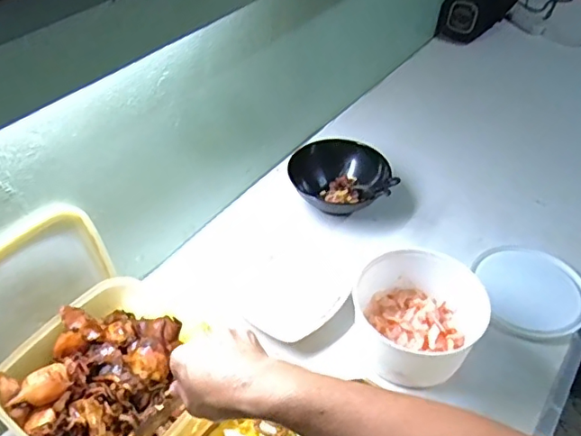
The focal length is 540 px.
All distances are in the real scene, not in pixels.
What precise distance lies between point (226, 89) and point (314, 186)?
0.217 meters

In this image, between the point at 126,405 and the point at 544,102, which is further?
the point at 544,102

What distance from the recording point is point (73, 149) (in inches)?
23.95

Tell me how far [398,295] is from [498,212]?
272mm

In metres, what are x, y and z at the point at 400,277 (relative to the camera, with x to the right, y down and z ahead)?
(0.153, 0.082, 0.756)

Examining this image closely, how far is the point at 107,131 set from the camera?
0.640 metres

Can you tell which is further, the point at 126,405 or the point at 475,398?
the point at 475,398

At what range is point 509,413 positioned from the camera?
0.667m

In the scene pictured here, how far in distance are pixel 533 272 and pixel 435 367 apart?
26.4 centimetres

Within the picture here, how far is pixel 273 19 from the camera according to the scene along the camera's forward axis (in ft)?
2.699

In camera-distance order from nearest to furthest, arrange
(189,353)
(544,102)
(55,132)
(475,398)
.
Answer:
(189,353), (55,132), (475,398), (544,102)

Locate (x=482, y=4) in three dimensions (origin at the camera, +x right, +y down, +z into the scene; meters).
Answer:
(0.478, -0.533, 1.351)

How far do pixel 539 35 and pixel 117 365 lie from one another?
1.308 meters

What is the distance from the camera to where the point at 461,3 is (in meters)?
1.355

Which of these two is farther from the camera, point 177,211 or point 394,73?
point 394,73

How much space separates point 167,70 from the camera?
2.223 ft

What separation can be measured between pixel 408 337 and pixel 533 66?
2.951 ft

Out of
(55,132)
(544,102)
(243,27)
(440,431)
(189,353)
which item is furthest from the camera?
(544,102)

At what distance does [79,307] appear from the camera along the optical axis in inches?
26.70

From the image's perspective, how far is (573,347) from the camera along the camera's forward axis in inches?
28.49

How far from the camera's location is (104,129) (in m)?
0.635

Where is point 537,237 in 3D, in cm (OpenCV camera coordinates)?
(39.1, 3.1, 85.9)

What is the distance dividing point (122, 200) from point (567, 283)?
64.6 centimetres
